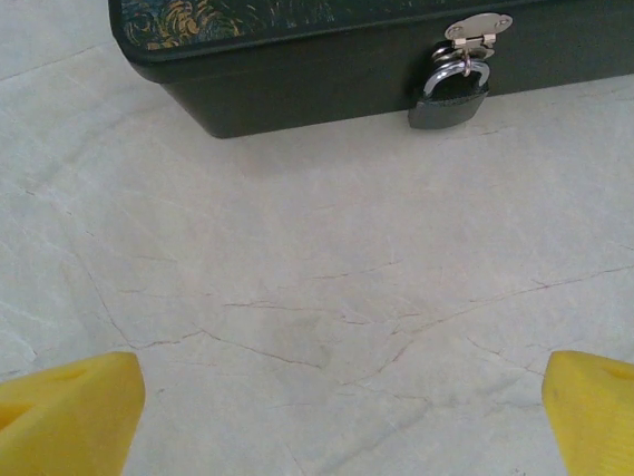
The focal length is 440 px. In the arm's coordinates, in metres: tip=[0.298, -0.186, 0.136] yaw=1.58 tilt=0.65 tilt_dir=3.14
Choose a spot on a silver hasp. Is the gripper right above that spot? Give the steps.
Silver hasp: at (478, 29)
Going straight down, the gripper lands at: (338, 331)
Offset right in the picture ≈ 0.048 m
Offset up in the picture ≈ 0.106 m
Picture right, in the arm's axes = (cos(yaw), sin(yaw)) = (cos(1.58), sin(1.58)) = (-0.009, 1.000)
Picture up, in the arm's axes = (-sin(yaw), cos(yaw)) = (-1.000, -0.009)
Move = offset right × picture right + offset up × picture up = 0.048 × (-0.009, 1.000) + 0.106 × (-1.000, -0.009) = (-0.106, 0.047) m
Goal = tip + move = (0.298, -0.186) + (-0.106, 0.047) = (0.192, -0.139) m
Length of the move = √((-0.106)² + 0.047²) = 0.116 m
Lined up (within 0.02 m)? 0.116 ≥ 0.02, so no
